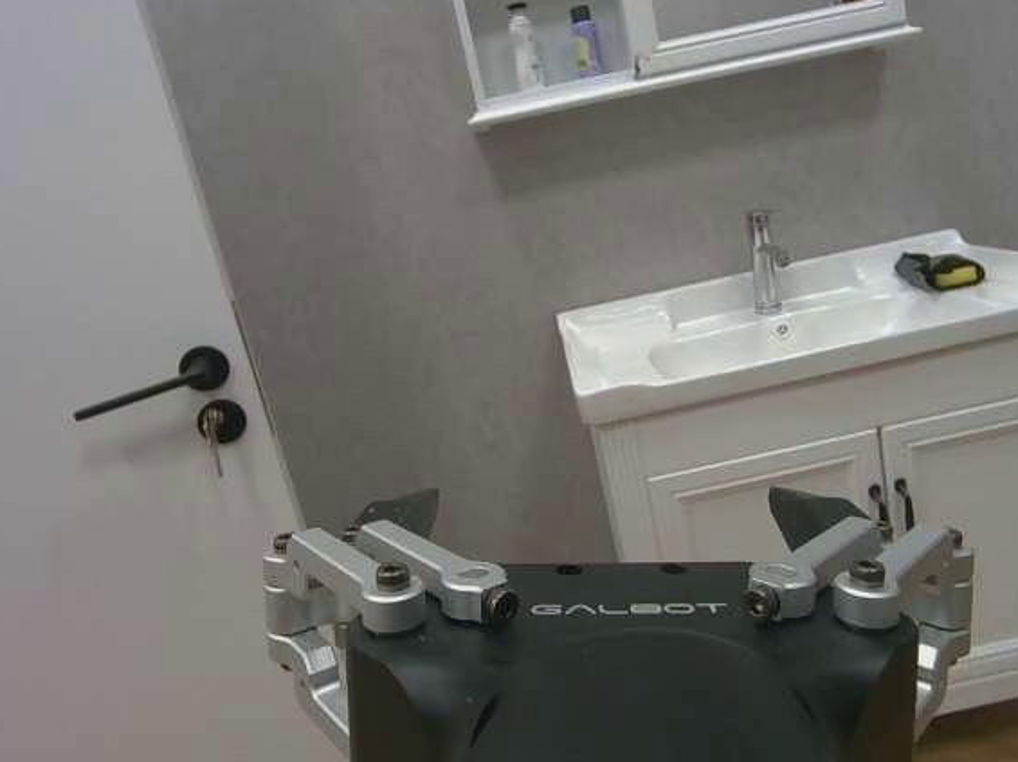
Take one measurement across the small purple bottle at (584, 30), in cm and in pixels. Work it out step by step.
Real span ≈ 12.5 cm
Edges: (580, 5), (592, 76)
Apparent span = √((592 − 580)² + (76 − 5)²) = 72 px
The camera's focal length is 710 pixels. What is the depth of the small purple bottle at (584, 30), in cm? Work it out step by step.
Depth = focal length × real span ÷ apparent span = 710 × 12.5 ÷ 72 = 123.3 cm
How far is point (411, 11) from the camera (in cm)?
126.0
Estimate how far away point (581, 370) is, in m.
1.052
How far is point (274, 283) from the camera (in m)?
1.345
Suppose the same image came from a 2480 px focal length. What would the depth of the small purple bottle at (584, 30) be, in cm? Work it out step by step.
Depth = focal length × real span ÷ apparent span = 2480 × 12.5 ÷ 72 = 430.6 cm
